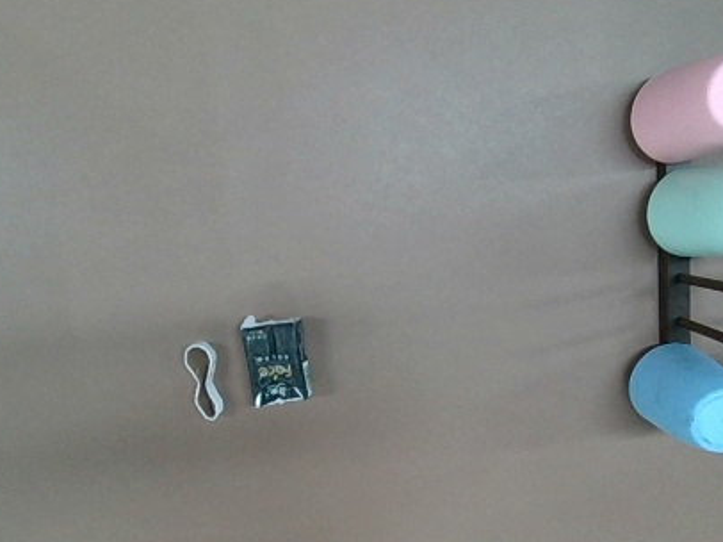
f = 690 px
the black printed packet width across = 51 mm
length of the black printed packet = 75 mm
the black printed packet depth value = 603 mm
